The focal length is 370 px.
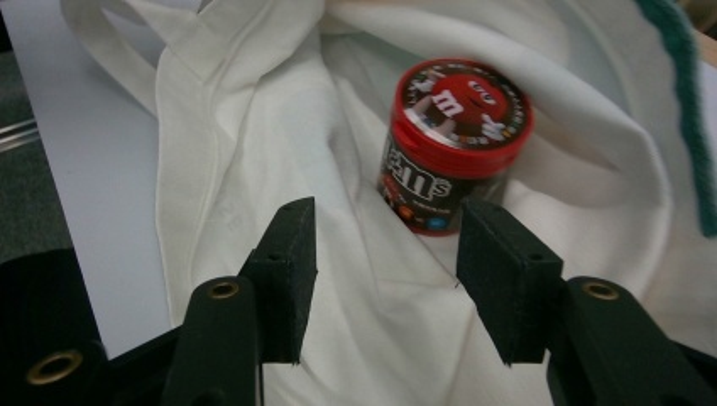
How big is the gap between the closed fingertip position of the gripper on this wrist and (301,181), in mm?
88

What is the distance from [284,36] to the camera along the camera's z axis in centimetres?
22.4

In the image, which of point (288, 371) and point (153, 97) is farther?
point (153, 97)

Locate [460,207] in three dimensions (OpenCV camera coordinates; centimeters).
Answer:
(5.2, 0.2, 18.6)

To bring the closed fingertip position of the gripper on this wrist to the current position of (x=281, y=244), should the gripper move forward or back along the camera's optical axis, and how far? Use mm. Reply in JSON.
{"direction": "back", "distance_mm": 33}

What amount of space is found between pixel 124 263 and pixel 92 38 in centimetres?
15.0

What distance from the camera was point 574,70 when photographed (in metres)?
0.22

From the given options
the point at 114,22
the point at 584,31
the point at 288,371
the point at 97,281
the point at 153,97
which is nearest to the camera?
the point at 288,371

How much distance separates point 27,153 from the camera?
998 mm

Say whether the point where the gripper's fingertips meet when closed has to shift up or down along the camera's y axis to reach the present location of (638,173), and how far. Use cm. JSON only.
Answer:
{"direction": "up", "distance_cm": 2.0}

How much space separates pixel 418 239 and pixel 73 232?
0.19 meters

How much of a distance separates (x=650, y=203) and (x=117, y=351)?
252mm

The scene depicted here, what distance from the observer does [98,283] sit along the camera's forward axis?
0.19m

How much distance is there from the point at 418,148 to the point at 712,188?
117 mm

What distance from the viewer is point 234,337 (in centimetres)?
5.7

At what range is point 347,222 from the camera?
171 millimetres

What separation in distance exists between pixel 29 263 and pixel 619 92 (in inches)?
17.73

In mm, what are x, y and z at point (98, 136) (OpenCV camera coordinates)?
(-170, -43, 239)

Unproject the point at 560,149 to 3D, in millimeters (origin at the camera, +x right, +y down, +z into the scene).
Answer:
(110, -29, 198)

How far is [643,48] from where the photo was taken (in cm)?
18.7

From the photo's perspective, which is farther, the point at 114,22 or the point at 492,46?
the point at 114,22

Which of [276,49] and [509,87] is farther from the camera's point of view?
[276,49]

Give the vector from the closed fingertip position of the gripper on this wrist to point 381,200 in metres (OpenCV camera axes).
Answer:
(0.005, -0.008, 0.097)

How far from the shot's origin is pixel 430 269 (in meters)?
0.19

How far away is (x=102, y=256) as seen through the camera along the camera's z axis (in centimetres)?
19.6

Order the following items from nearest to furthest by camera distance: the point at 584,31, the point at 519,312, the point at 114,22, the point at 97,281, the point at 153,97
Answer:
1. the point at 519,312
2. the point at 97,281
3. the point at 584,31
4. the point at 153,97
5. the point at 114,22

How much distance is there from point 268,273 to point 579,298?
0.190 ft
